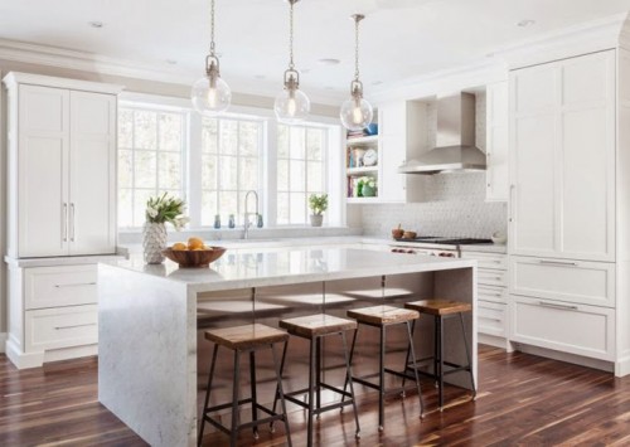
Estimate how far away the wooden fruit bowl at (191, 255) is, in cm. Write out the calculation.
Edge pixels: (164, 253), (225, 252)
Actual span: about 34.8 cm
Span in the image = sqrt((225 - 164)^2 + (253 - 252)^2) = 61 px
Focal length: about 570 px
Depth = focal length * actual span / span in the image = 570 * 34.8 / 61 = 325.2 cm
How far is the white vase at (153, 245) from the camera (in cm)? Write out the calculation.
Edge pixels: (155, 222), (154, 264)
Actual span: about 25.6 cm
Span in the image = sqrt((155 - 154)^2 + (264 - 222)^2) = 42 px
Depth = focal length * actual span / span in the image = 570 * 25.6 / 42 = 347.4 cm
